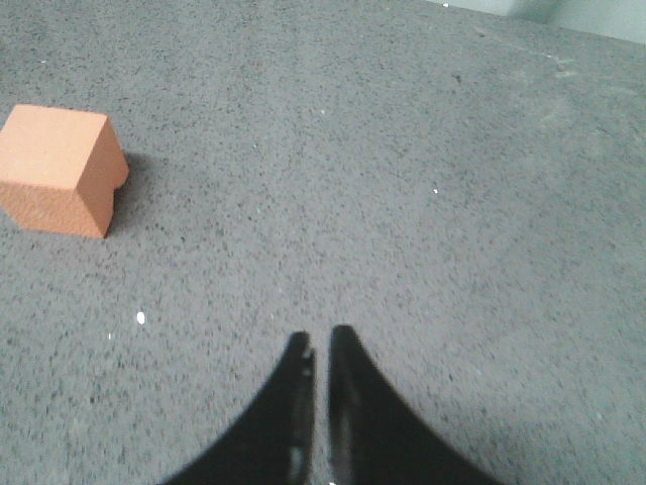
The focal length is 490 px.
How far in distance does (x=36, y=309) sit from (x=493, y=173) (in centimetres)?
36.0

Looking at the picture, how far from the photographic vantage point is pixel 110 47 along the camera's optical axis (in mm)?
473

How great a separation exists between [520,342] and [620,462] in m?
0.088

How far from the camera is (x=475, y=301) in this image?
0.354 meters

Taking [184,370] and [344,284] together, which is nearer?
[184,370]

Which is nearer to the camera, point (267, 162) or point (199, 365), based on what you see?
point (199, 365)

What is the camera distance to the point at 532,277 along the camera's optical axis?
36.9 cm

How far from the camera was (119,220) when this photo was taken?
368 millimetres

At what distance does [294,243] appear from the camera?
0.370m

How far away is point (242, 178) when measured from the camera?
400mm

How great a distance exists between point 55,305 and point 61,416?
0.074 m

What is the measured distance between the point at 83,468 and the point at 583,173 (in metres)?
0.431

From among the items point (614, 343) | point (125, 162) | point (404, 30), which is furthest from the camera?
point (404, 30)

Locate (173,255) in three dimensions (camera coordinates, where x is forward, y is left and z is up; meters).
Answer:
(0.356, 0.110, -0.017)

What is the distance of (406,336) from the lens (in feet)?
1.099

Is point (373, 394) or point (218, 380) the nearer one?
point (373, 394)

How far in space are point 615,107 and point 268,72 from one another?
1.105ft

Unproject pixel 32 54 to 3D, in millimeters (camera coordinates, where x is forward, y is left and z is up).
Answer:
(461, 272, 164)

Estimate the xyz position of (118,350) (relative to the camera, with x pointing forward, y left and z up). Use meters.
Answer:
(0.314, 0.132, -0.075)

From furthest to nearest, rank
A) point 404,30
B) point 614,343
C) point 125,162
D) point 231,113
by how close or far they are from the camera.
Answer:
point 404,30, point 231,113, point 125,162, point 614,343

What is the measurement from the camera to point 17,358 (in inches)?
12.08

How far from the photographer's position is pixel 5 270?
338 millimetres

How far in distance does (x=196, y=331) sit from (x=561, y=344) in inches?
9.74
